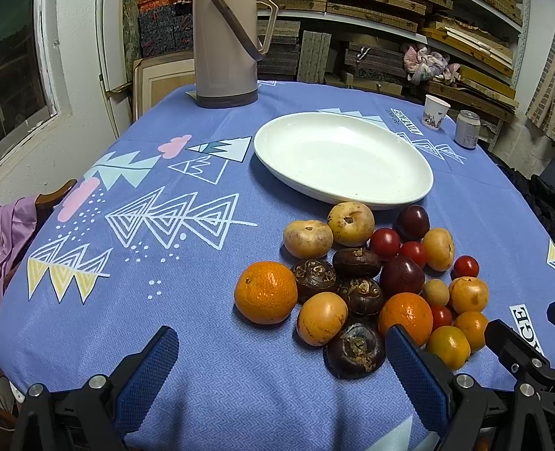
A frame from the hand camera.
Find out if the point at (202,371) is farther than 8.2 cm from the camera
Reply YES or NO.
YES.
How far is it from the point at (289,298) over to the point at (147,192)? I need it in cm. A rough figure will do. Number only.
25
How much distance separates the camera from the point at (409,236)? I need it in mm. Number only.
249
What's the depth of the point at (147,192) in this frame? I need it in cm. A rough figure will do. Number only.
31
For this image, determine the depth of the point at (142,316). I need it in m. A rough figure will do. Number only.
0.19
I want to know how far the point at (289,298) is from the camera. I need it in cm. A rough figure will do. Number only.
18
